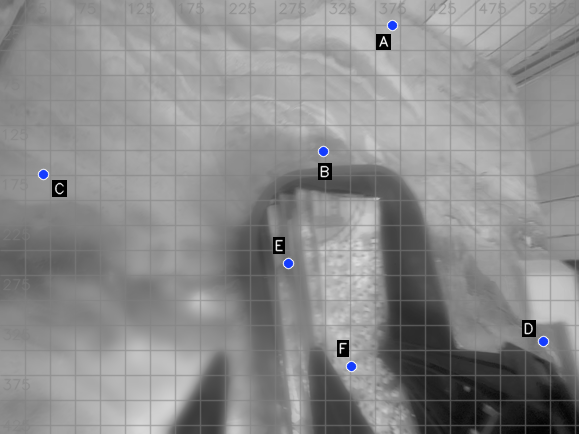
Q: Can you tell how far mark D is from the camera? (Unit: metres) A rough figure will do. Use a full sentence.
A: Mark D is at a depth of 0.41 m.
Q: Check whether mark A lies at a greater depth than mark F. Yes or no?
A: yes
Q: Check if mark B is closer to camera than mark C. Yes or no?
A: no
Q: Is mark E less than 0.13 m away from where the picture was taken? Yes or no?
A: no
